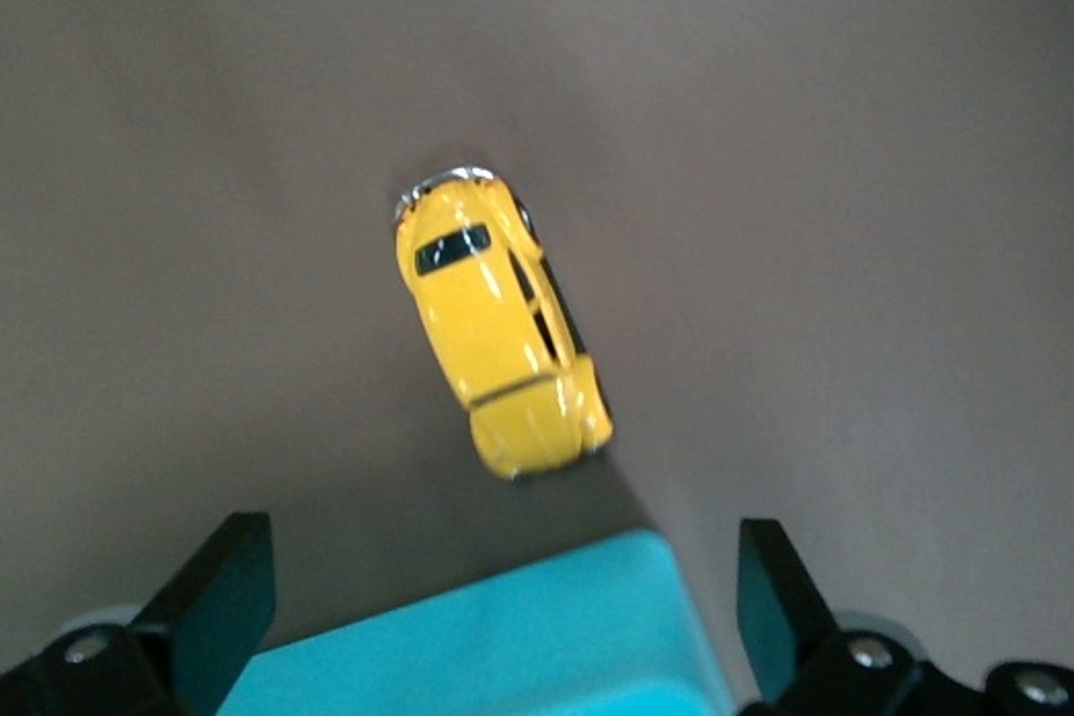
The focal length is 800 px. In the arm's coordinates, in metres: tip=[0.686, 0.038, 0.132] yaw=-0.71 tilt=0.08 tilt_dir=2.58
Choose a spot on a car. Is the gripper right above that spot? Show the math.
Car: pixel (502, 349)
Spot straight below the gripper: (552, 394)
Error right in the picture ~ -0.016 m
Error up in the picture ~ 0.015 m
Picture right, in the arm's axes = (cos(yaw), sin(yaw)) = (cos(-0.71), sin(-0.71)) = (0.758, -0.652)
Picture up, in the arm's axes = (-sin(yaw), cos(yaw)) = (0.652, 0.758)
Move = error right * picture right + error up * picture up = -0.016 * (0.758, -0.652) + 0.015 * (0.652, 0.758) = (-0.002, 0.022) m
New position = tip + move = (0.686, 0.038) + (-0.002, 0.022) = (0.684, 0.060) m
Distance to move = sqrt((-0.002)**2 + 0.022**2) = 0.022 m
Lined up (within 0.02 m)? 0.022 >= 0.02, so no
